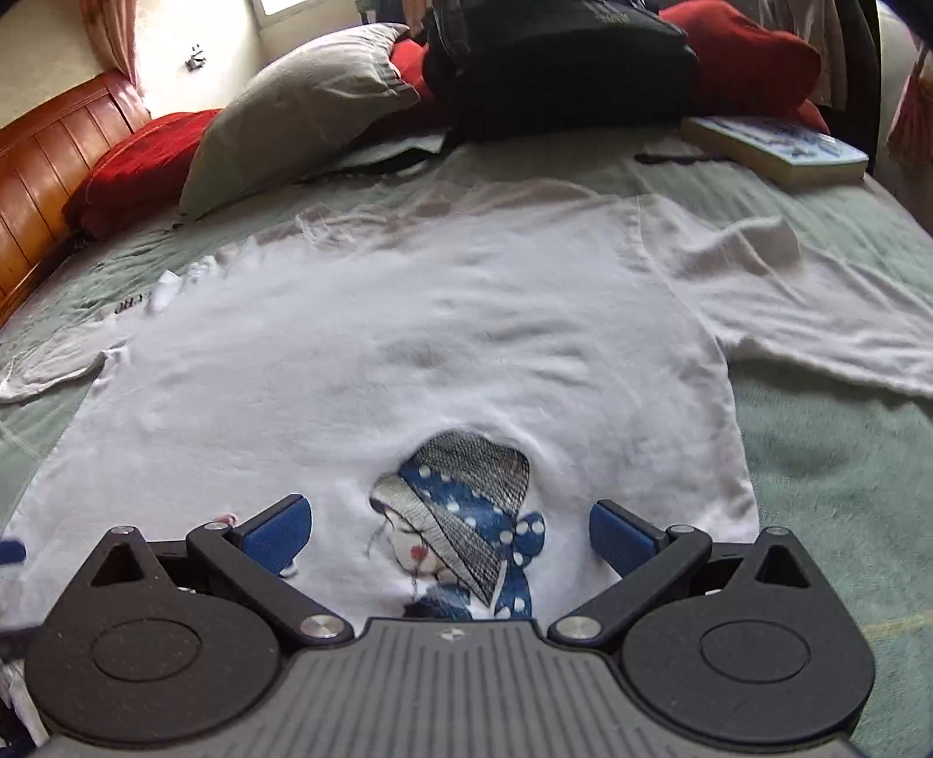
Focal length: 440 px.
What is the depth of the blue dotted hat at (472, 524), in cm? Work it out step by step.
True size ≈ 4.9 cm
Edges: (442, 560), (527, 462)
Size in pixels = √((527 − 442)² + (560 − 462)²) = 130 px
Distance from the camera = focal length × true size ÷ size in pixels = 440 × 4.9 ÷ 130 = 16.6 cm
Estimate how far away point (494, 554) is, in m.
0.145
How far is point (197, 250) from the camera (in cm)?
46.1
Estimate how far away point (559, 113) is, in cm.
43.3
